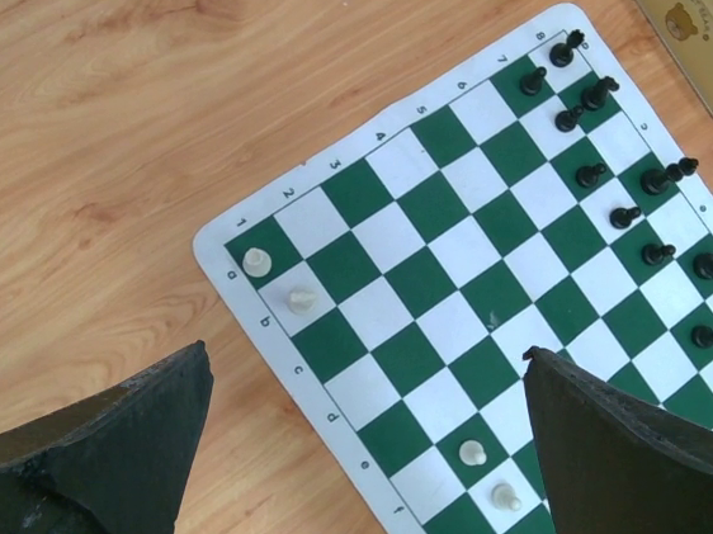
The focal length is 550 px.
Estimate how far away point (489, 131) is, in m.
0.389
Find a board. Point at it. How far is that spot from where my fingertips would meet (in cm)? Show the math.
Where the fingertips would meet: at (367, 357), depth ≈ 14.9 cm
Board: at (459, 301), depth ≈ 37.2 cm
Ahead = object depth - fingertip depth = 37.2 - 14.9 = 22.3 cm
Right of the fingertips ≈ 6.0 cm
Down from the fingertips ≈ -1.2 cm
Total distance = sqrt(ahead^2 + right^2 + down^2) = sqrt(22.3^2 + 6.0^2 + (-1.2)^2) = 23.1 cm
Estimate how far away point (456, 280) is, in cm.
37.4
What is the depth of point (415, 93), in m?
0.385
